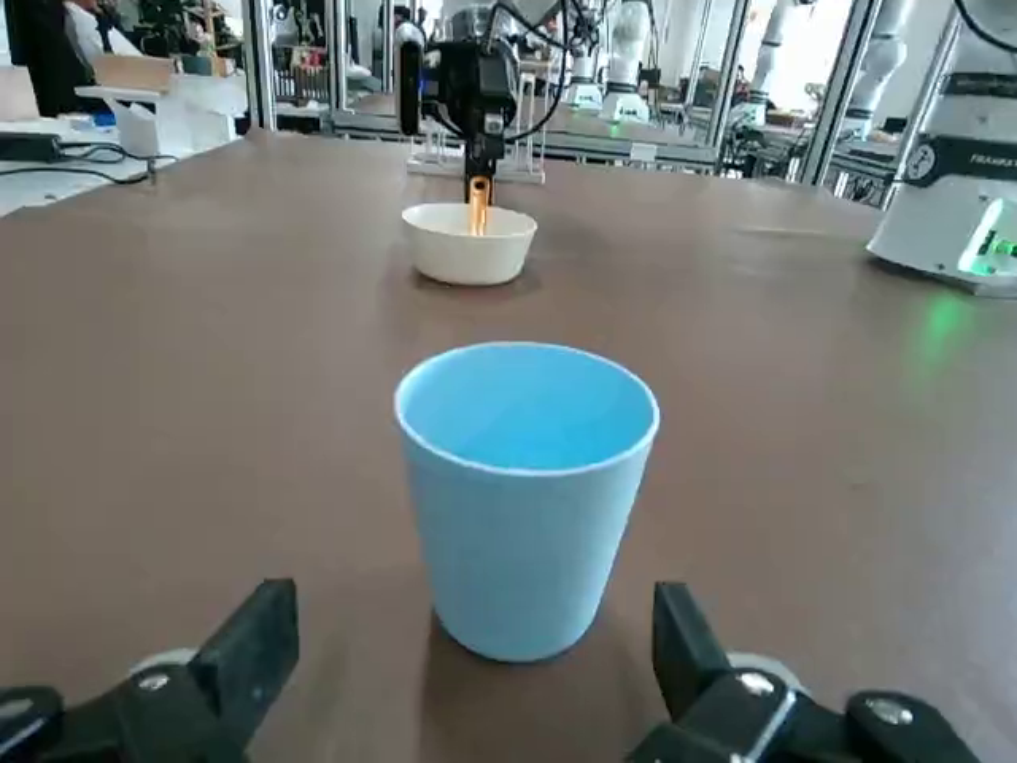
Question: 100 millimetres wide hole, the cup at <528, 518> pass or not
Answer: Yes.

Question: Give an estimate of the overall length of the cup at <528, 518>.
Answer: 101 millimetres.

